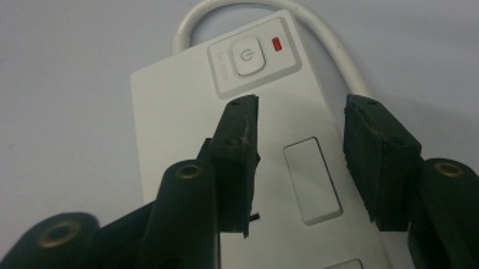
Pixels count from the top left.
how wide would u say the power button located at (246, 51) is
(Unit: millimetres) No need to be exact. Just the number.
13
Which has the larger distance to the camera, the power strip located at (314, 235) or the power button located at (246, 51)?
power button
